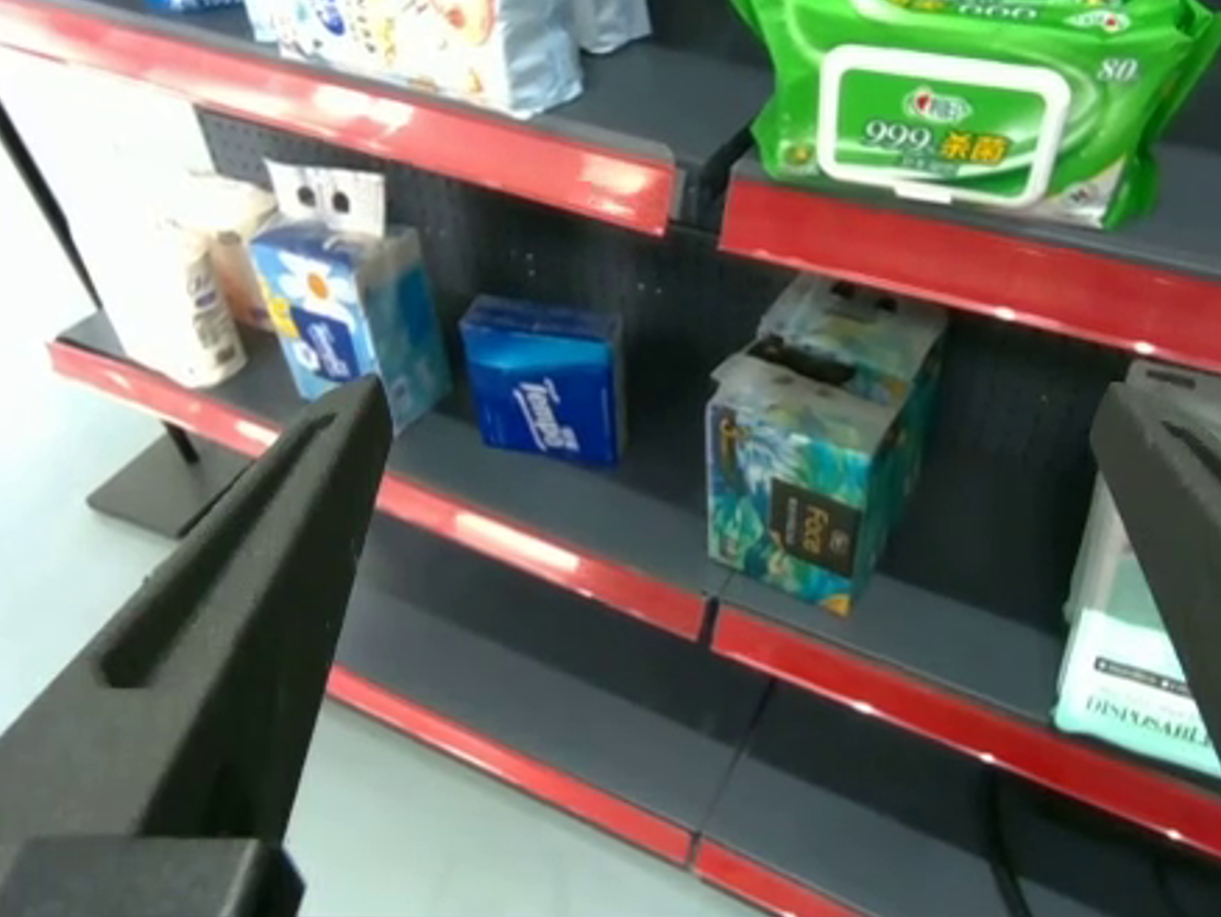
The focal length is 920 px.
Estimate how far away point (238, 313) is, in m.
1.138
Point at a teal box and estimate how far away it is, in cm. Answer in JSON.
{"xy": [826, 438], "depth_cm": 66.8}
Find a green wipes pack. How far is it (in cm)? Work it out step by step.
Position in the image: (974, 90)
Endpoints: (773, 82), (1176, 109)
Apparent span = √((1176 − 773)² + (109 − 82)²) = 404 px
True span ≈ 19.1 cm
Distance from the camera = focal length × true span ÷ apparent span = 920 × 19.1 ÷ 404 = 43.5 cm
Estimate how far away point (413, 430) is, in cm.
100.3
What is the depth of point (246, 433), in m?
1.065
